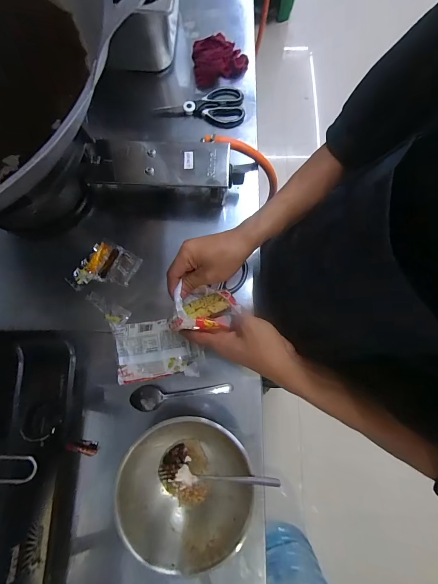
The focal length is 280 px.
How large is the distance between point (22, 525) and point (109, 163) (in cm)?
56.5

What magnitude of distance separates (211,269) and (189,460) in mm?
334

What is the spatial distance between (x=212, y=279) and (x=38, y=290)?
0.629 m

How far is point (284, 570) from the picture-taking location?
104.4 cm

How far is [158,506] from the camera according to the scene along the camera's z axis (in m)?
0.443

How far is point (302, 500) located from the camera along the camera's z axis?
1352 mm

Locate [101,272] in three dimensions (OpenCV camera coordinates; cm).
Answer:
(-22.0, -3.7, 52.6)

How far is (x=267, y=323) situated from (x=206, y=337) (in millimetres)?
83

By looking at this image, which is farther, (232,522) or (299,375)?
(232,522)

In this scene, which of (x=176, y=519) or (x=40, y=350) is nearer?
(x=176, y=519)

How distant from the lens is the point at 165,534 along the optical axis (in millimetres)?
425

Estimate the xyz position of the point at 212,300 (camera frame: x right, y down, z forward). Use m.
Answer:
(-0.010, 0.012, 0.404)

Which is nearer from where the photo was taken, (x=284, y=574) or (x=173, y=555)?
(x=173, y=555)

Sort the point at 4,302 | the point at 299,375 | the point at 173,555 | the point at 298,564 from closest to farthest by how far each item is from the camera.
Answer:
1. the point at 299,375
2. the point at 173,555
3. the point at 4,302
4. the point at 298,564

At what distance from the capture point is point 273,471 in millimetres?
1341

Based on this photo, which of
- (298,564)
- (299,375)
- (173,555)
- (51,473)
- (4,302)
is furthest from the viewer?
(298,564)

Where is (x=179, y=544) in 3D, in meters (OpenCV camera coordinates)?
(-0.056, 0.363, 0.417)

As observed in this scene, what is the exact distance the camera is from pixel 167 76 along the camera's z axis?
0.609 metres

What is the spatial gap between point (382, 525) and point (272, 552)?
77.1 cm

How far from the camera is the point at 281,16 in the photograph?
63.45 inches

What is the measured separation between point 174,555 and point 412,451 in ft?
1.159

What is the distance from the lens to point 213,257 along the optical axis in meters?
0.345

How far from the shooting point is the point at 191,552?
0.403 meters
